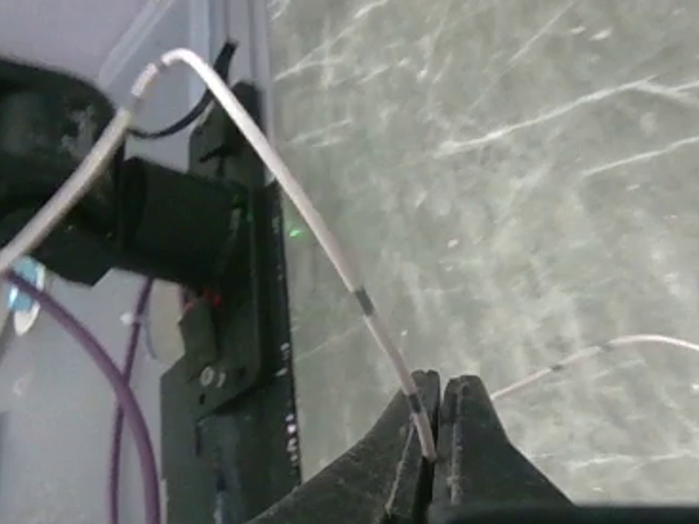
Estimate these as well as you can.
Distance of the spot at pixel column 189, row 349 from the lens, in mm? 492 millimetres
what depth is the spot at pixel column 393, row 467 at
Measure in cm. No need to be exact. 10 centimetres
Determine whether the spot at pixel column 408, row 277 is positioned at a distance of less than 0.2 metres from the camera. No
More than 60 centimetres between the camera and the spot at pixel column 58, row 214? No
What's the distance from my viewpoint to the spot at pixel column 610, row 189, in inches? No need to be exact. 11 inches
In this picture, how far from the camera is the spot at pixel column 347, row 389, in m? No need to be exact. 0.38 metres
